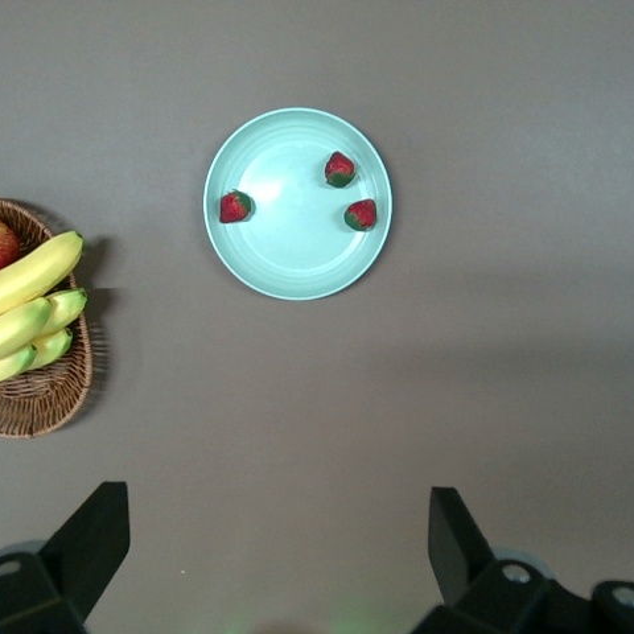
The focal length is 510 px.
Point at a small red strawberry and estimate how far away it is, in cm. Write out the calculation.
Location: (338, 168)
Edge pixels: (340, 152), (340, 186)
Apparent size = 186 - 152 = 34 px
True size: about 3.4 cm
Depth = focal length * true size / apparent size = 510 * 3.4 / 34 = 51.0 cm
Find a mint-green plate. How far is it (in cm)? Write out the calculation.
Location: (295, 250)
Edge pixels: (297, 108), (297, 299)
Apparent size = 299 - 108 = 191 px
True size: about 19.8 cm
Depth = focal length * true size / apparent size = 510 * 19.8 / 191 = 52.9 cm
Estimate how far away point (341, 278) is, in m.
0.559
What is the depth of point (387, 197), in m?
0.533
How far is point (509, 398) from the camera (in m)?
0.597
